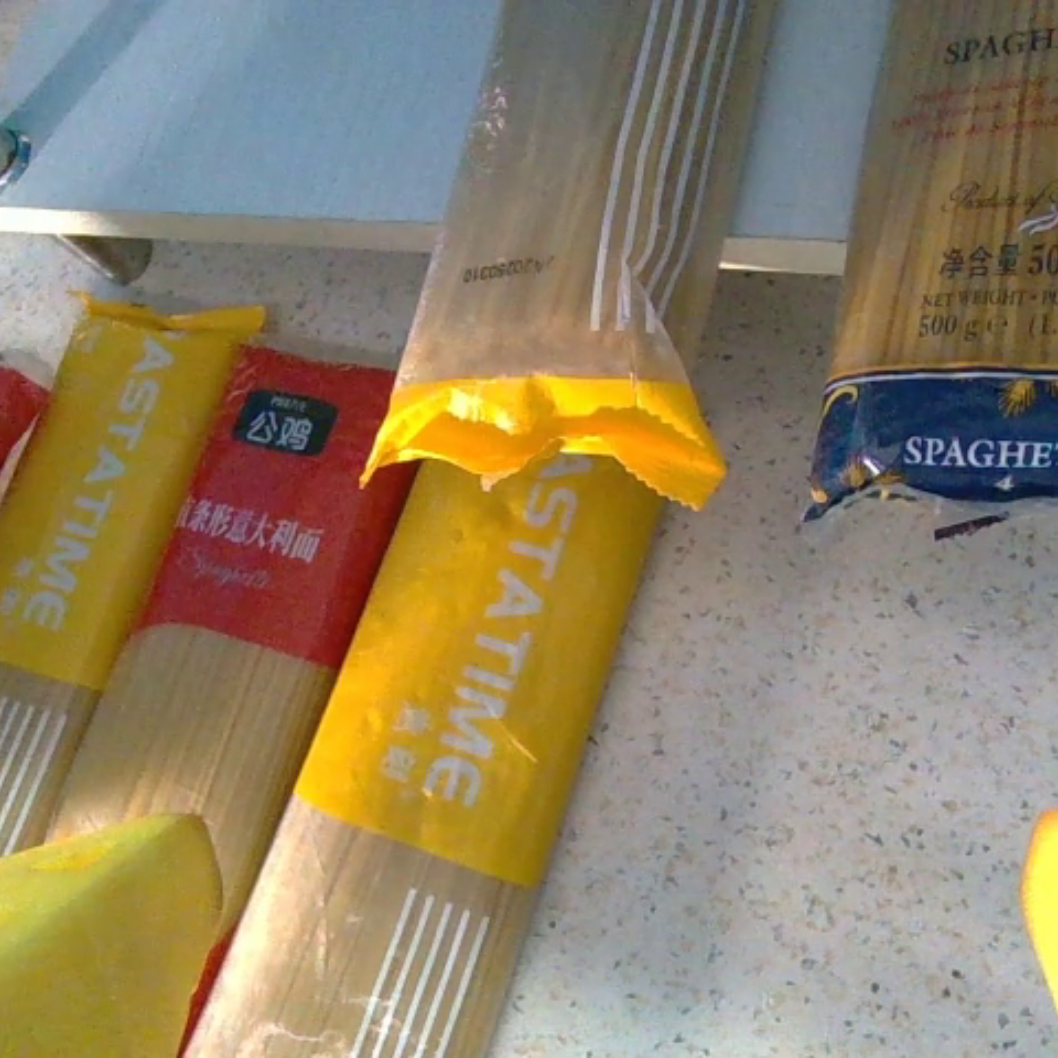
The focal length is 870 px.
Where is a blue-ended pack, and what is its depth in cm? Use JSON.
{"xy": [1030, 292], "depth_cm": 17.6}
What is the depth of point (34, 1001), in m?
0.065
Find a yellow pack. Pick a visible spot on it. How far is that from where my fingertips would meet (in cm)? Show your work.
Where the fingertips would meet: at (617, 858), depth ≈ 9.3 cm
Yellow pack: at (76, 545), depth ≈ 31.2 cm
Ahead = object depth − fingertip depth = 31.2 − 9.3 = 21.9 cm
Right of the fingertips ≈ -19.4 cm
Down from the fingertips ≈ -3.2 cm
Straight-line distance = √(ahead² + right² + down²) = √(21.9² + (-19.4)² + (-3.2)²) = 29.4 cm
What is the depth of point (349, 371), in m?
0.302
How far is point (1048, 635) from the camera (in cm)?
24.1
